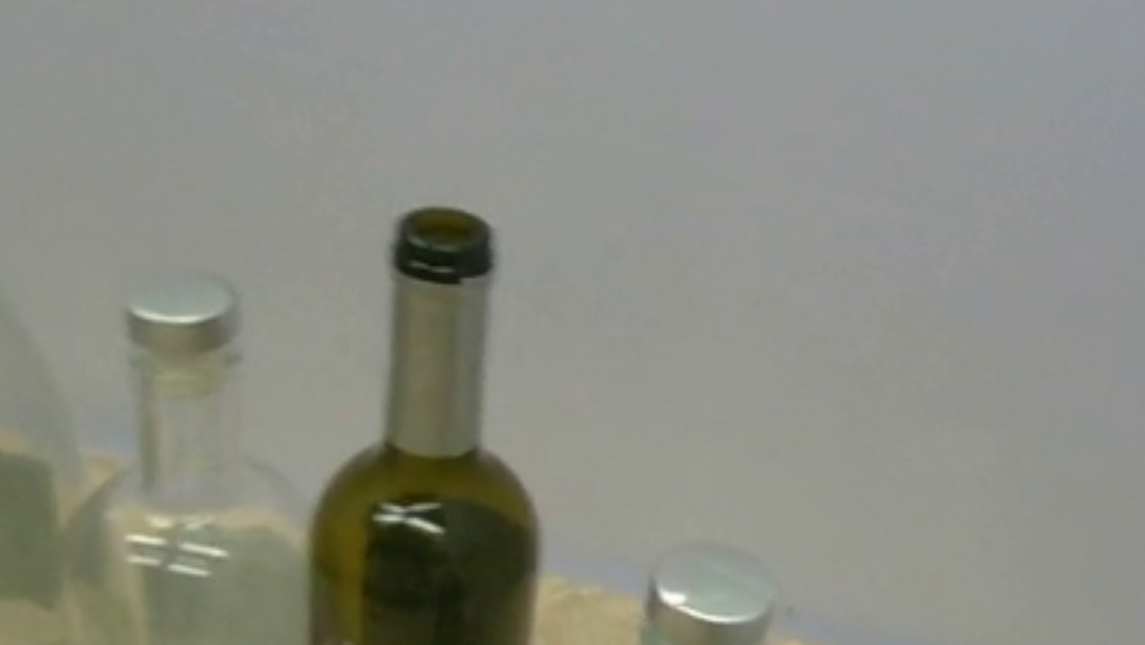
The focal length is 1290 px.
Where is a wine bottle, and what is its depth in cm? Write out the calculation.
Position in the image: (421, 519)
Edge pixels: (312, 578), (534, 578)
Span in pixels = 534 - 312 = 222 px
Real span: about 6.8 cm
Distance = focal length * real span / span in pixels = 1290 * 6.8 / 222 = 39.5 cm
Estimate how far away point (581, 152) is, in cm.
57.2
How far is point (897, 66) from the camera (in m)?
0.53
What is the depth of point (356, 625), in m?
0.40
